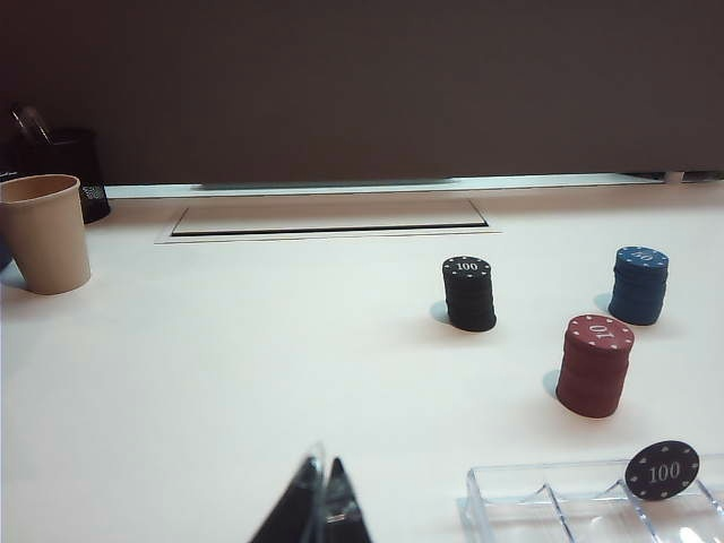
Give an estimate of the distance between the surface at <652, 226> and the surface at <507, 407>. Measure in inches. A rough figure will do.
Around 15 inches, point to point.

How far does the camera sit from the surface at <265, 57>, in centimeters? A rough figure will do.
Around 62 centimeters.

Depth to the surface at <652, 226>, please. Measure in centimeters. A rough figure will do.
It's 61 centimeters away.

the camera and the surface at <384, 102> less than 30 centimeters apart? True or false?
false

